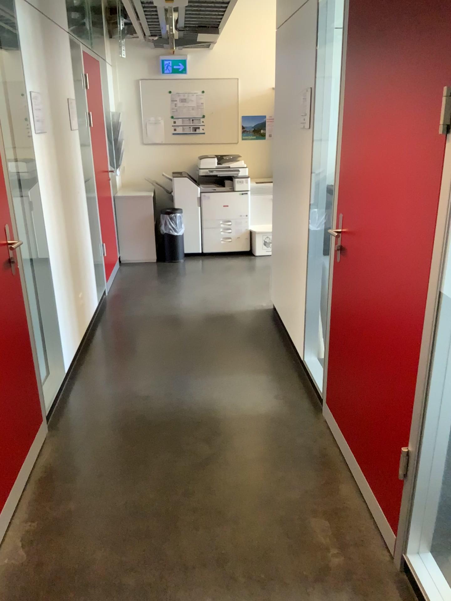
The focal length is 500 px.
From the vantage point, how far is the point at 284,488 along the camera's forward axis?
2.22 metres

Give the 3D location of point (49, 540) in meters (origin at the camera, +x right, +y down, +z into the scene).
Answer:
(-0.69, 0.97, 1.97)

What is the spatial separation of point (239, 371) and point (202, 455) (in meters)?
0.89

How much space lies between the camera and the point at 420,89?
4.86ft

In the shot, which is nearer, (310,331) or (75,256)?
(310,331)

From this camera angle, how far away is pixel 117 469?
235cm

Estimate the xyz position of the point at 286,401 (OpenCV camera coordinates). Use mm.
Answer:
(361, 626, 2916)

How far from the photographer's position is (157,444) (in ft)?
8.34

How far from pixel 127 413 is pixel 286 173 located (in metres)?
1.78

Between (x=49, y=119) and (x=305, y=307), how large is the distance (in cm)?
187

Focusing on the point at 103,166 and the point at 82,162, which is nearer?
the point at 82,162

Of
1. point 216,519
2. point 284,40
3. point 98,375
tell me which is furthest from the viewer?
point 98,375

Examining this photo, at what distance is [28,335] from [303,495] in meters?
1.43

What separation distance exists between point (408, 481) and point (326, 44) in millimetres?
2023

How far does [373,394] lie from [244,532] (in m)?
0.75

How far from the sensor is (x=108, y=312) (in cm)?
425

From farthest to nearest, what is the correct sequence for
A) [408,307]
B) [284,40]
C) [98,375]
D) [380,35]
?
[98,375] > [284,40] > [380,35] > [408,307]

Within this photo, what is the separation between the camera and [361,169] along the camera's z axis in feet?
6.62

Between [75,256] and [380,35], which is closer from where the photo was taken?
[380,35]

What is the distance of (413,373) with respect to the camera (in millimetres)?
1619

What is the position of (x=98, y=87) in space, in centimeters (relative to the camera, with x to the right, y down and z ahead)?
(-113, -187, 452)

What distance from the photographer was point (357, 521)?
2023 millimetres

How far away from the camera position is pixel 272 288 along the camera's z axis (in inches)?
165
